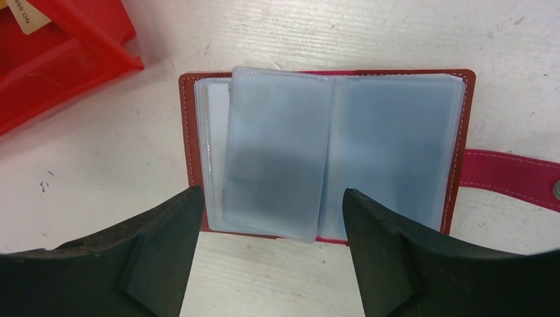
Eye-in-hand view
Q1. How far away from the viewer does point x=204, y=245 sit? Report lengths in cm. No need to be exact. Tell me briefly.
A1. Measured from the camera, point x=204, y=245 is 21 cm away.

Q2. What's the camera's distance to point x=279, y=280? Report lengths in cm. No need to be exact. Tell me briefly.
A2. The distance from the camera to point x=279, y=280 is 20 cm.

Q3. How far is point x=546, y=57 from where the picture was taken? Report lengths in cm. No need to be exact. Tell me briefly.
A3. Point x=546, y=57 has a depth from the camera of 13 cm.

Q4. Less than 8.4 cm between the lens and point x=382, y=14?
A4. no

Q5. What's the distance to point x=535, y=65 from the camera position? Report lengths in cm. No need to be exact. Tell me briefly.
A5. The distance between the lens and point x=535, y=65 is 14 cm.

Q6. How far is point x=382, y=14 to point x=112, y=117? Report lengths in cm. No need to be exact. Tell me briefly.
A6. Measured point to point, point x=382, y=14 and point x=112, y=117 are 18 cm apart.

